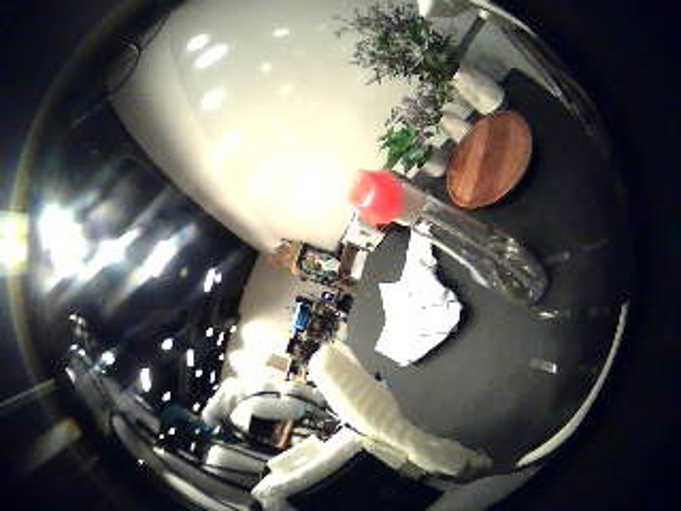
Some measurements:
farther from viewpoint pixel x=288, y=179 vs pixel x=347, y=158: pixel x=288, y=179
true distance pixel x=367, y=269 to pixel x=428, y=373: 28.6 in
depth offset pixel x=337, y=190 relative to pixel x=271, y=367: -99.0 in
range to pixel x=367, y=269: 37.9 in
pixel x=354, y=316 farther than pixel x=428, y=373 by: 24.3 in
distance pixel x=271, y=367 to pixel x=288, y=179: 194.1 in
